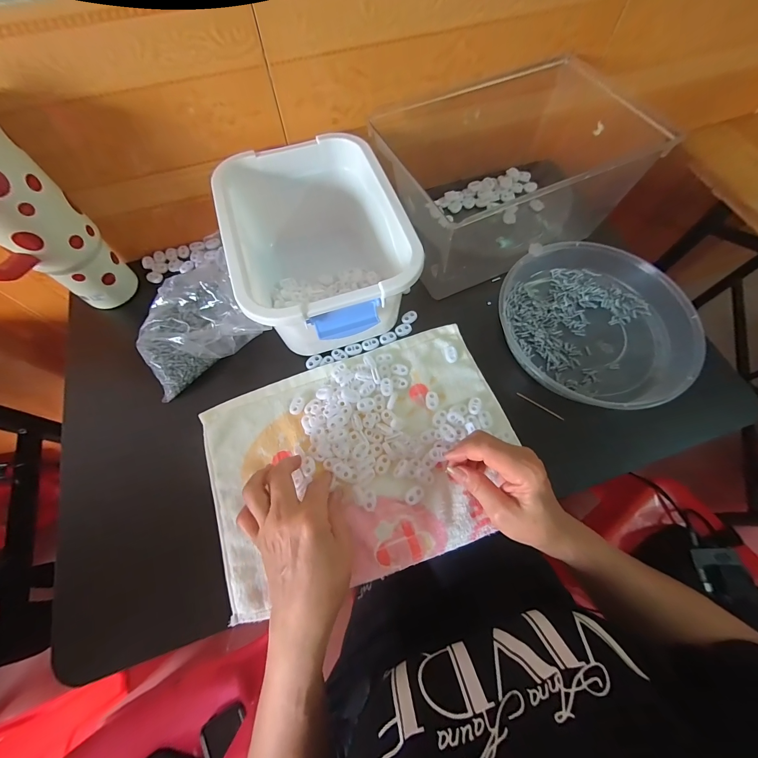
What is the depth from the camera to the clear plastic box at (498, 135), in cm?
44.6
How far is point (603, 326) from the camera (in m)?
0.390
